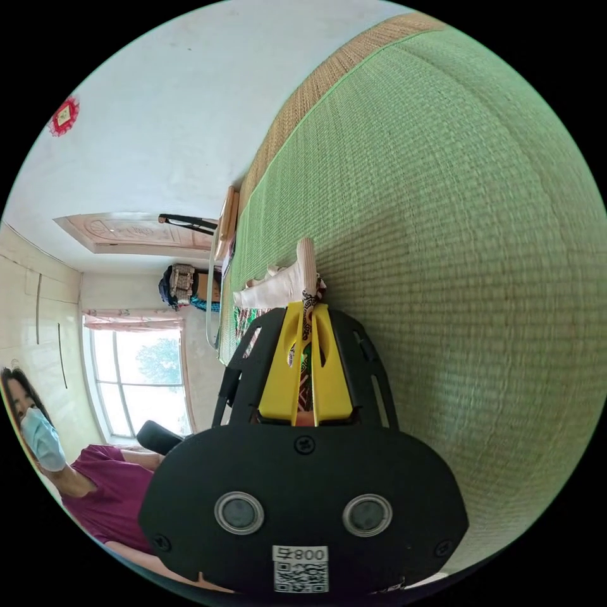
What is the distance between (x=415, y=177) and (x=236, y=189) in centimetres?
107.1

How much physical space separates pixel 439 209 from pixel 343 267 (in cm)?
11.4

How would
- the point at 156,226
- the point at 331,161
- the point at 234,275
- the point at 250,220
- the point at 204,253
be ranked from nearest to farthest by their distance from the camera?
the point at 331,161, the point at 250,220, the point at 234,275, the point at 156,226, the point at 204,253

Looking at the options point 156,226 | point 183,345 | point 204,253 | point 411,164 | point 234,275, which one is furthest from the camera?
point 183,345

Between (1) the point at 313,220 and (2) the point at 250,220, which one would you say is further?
(2) the point at 250,220

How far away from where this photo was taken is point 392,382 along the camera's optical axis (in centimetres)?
13.2

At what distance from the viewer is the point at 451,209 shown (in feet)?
0.294

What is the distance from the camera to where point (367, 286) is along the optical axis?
0.531 ft

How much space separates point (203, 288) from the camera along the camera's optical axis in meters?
2.398

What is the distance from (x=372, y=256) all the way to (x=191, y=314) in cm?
351.2

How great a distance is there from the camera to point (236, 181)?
2.638 feet

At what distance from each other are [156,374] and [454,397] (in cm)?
418.0

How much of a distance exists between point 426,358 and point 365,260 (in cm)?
10.5

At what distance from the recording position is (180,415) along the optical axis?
2.803 meters

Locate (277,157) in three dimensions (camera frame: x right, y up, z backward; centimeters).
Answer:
(-8.6, 42.8, -39.3)

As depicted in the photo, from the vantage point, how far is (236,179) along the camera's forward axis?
79.3 centimetres

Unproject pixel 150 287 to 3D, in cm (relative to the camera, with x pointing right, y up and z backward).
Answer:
(-280.4, 37.2, -242.9)

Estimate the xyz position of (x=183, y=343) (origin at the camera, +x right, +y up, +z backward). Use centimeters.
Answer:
(-231.0, -66.0, -280.4)

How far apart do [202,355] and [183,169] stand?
318.2cm

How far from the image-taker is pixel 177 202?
883 millimetres

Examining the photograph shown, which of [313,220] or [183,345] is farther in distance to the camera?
[183,345]

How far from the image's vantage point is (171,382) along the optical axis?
2764mm

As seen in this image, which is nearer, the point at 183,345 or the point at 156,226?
the point at 156,226
